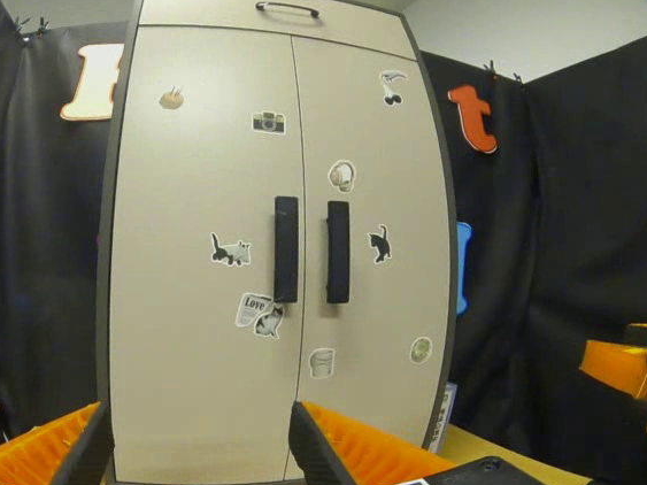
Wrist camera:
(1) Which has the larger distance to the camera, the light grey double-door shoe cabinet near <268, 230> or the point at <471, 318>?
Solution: The point at <471, 318> is further.
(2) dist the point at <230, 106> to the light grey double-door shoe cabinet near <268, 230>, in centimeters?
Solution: Just about 20.4 centimeters.
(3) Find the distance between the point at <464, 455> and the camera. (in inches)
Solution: Somewhere near 28.1 inches.
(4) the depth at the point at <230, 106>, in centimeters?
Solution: Depth: 46.7 centimeters.
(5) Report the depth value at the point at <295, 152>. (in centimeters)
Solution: Roughly 49.3 centimeters.
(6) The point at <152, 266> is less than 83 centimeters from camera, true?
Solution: yes
